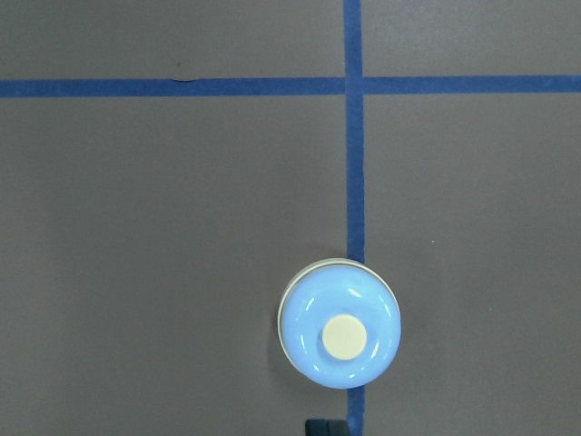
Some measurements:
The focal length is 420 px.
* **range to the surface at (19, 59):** 23.2 centimetres
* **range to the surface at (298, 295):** 20.1 centimetres
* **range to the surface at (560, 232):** 23.0 centimetres
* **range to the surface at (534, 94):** 23.1 centimetres
